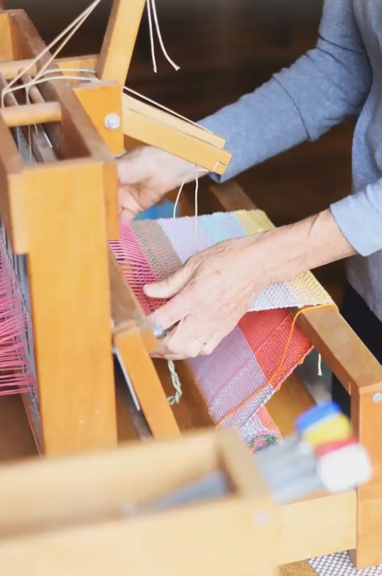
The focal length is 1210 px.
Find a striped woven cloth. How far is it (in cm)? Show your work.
Pixel: (254, 332)
Opposite edges: (169, 218), (278, 437)
Size in pixels = √((278 - 169)² + (437 - 218)²) = 245 px
True size ≈ 27.0 cm
Distance from the camera = focal length · true size / size in pixels = 1210 · 27.0 / 245 = 133.3 cm
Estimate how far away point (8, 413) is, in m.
1.20
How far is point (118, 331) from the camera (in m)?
0.98
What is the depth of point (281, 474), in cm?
88.8
